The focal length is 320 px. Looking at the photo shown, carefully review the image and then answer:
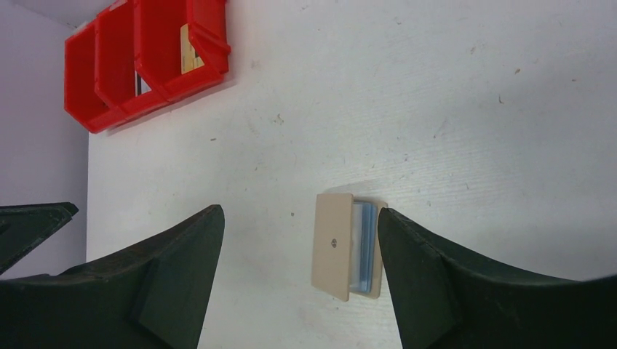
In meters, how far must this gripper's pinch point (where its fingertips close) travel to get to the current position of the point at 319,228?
0.206

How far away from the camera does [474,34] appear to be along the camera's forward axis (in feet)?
1.014

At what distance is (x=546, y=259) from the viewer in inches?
10.43

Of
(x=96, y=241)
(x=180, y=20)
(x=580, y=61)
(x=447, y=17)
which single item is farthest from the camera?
(x=96, y=241)

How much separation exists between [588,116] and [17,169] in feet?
2.910

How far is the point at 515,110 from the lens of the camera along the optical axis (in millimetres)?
286

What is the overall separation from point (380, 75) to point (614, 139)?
0.211 meters

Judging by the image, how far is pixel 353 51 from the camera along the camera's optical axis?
376 mm

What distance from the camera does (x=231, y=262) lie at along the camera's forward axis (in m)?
0.449

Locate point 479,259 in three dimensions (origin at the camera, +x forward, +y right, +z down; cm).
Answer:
(8.5, 4.7, 2.3)

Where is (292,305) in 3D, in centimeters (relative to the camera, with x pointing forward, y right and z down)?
(39.0, -1.6, 16.3)

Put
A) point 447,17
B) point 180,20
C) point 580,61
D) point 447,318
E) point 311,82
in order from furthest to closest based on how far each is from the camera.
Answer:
point 180,20 → point 311,82 → point 447,17 → point 580,61 → point 447,318

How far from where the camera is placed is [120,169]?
618 mm

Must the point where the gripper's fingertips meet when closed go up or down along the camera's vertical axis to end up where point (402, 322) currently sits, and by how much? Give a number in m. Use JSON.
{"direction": "down", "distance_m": 0.036}

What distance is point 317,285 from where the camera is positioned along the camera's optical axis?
0.344 m

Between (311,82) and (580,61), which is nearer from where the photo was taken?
(580,61)

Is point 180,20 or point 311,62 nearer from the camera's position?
point 311,62

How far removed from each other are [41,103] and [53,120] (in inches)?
1.53

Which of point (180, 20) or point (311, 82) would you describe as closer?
point (311, 82)

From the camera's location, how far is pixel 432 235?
10.5cm

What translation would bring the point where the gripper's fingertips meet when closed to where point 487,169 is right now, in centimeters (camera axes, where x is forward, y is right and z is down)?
(14.5, 17.3, -2.3)

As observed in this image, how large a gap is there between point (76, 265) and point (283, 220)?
56.5 centimetres

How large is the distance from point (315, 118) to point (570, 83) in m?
0.250

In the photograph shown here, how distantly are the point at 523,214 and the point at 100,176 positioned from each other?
2.394 feet

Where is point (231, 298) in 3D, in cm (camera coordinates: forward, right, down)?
(44.4, -10.5, 17.6)

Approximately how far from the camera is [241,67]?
1.541ft

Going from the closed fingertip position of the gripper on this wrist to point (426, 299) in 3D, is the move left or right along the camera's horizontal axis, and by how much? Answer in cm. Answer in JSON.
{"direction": "right", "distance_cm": 3.8}
